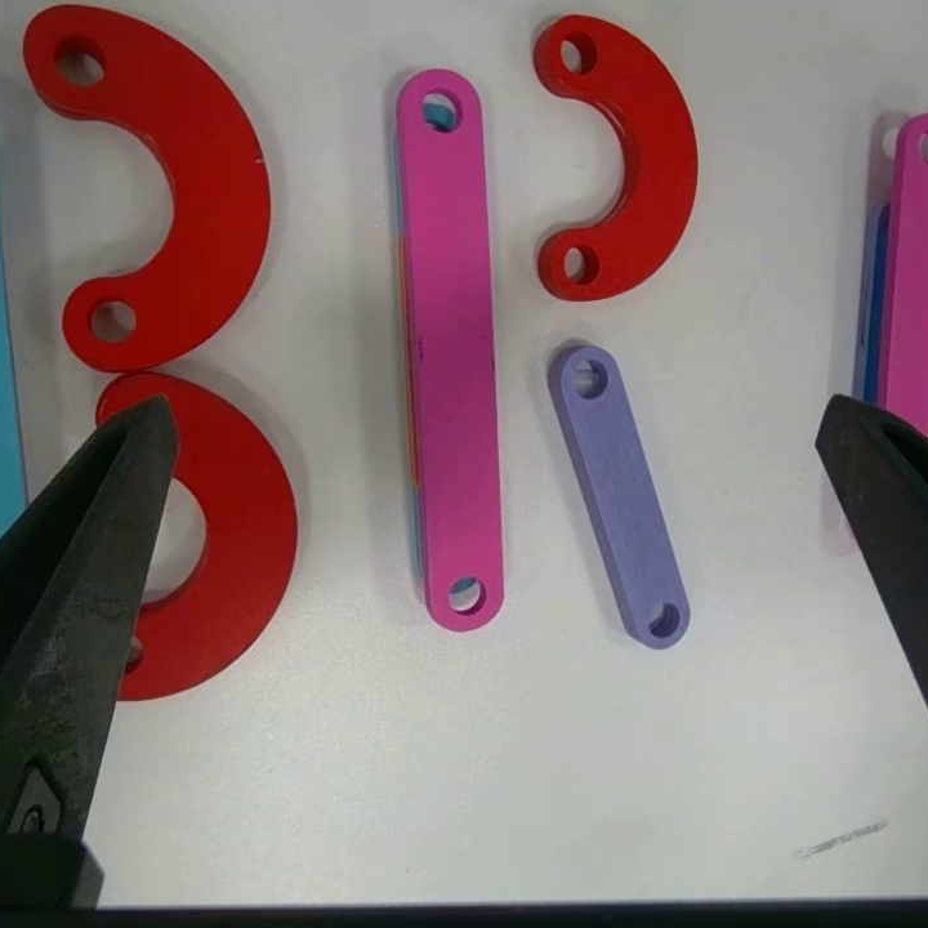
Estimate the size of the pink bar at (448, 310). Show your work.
Physical span ≈ 13.2 cm
Opposite edges: (436, 70), (466, 629)
Span in the image = √((466 - 436)² + (629 - 70)²) = 560 px
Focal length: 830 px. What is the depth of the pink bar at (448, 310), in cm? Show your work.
Depth = focal length × physical span / span in the image = 830 × 13.2 / 560 = 19.6 cm
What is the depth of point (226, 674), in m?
0.195
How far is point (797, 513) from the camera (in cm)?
25.1
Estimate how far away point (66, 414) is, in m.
0.176
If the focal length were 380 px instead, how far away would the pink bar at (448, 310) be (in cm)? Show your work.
Depth = focal length × physical span / span in the image = 380 × 13.2 / 560 = 9.0 cm
